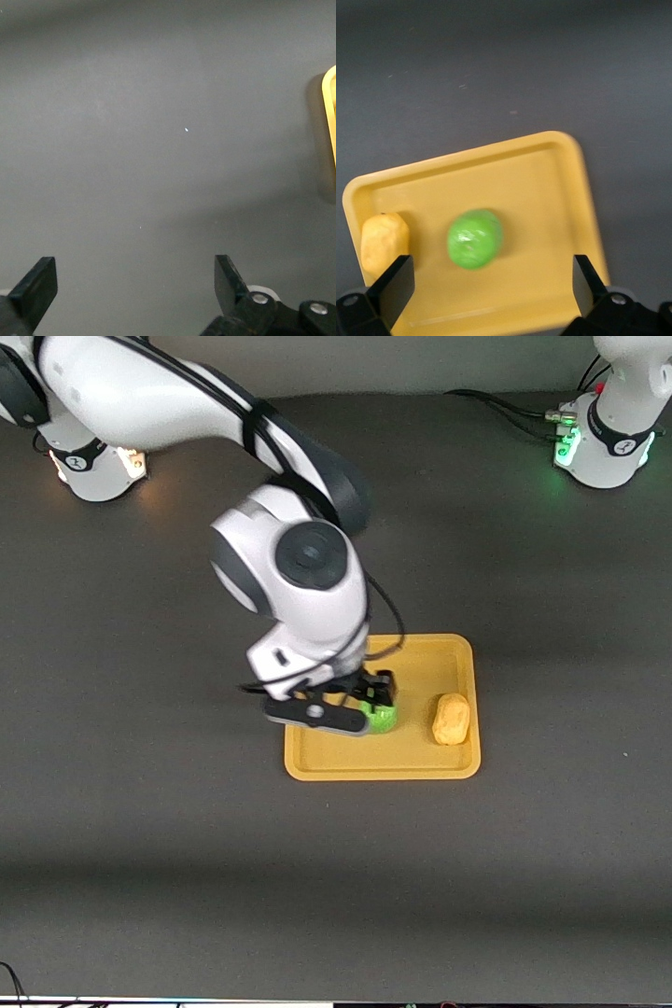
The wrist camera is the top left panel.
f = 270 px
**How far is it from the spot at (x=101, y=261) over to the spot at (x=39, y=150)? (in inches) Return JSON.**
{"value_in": 10.8}

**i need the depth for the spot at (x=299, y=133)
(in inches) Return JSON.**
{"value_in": 21.7}

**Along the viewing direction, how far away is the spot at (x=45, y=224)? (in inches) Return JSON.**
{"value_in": 22.6}

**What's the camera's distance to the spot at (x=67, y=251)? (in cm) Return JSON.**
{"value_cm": 58.4}

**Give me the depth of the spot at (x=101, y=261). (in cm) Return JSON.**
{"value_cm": 58.8}

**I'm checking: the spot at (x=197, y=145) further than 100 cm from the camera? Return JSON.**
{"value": false}

